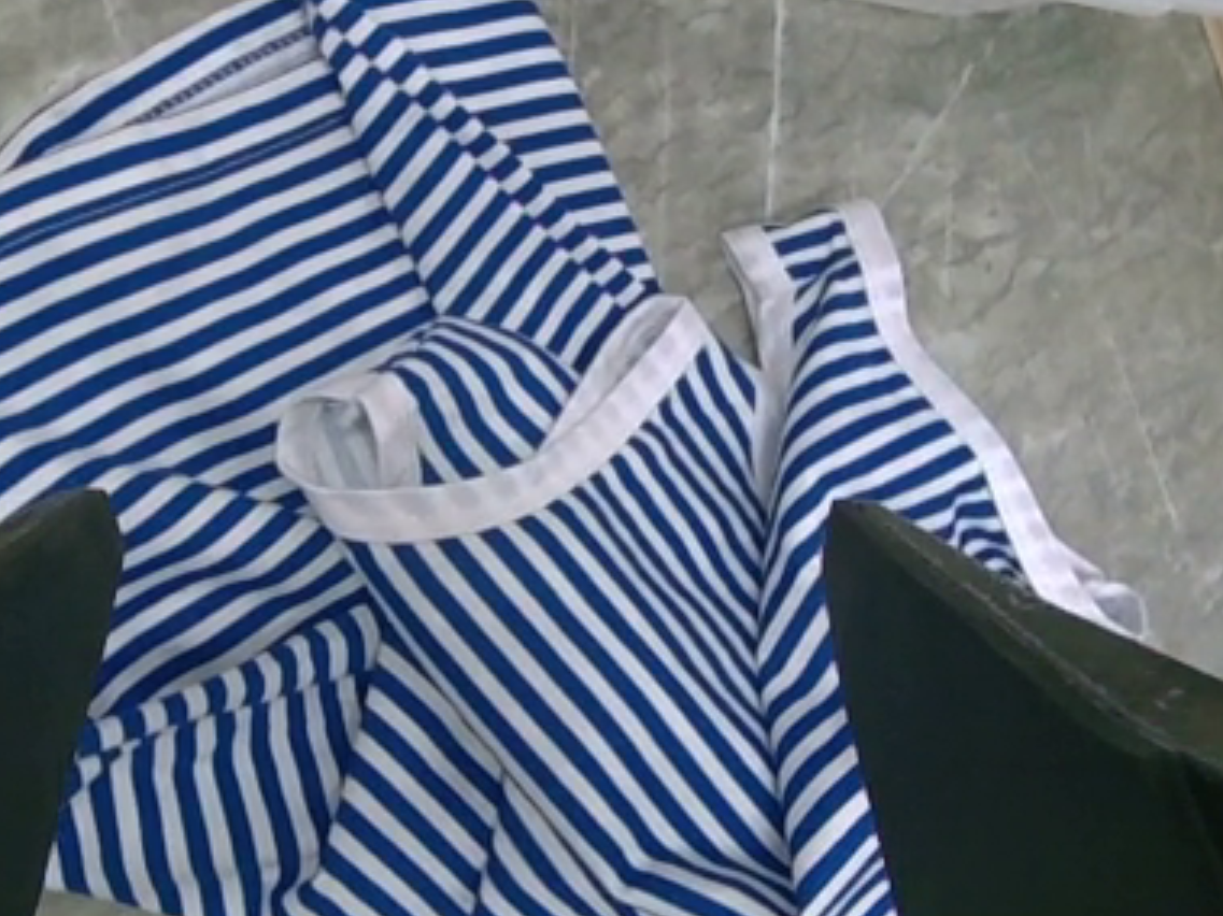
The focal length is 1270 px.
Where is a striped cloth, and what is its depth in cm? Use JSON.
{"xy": [311, 266], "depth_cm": 33.2}
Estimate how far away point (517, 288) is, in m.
0.348
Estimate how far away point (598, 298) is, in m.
0.357
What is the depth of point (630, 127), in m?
0.387
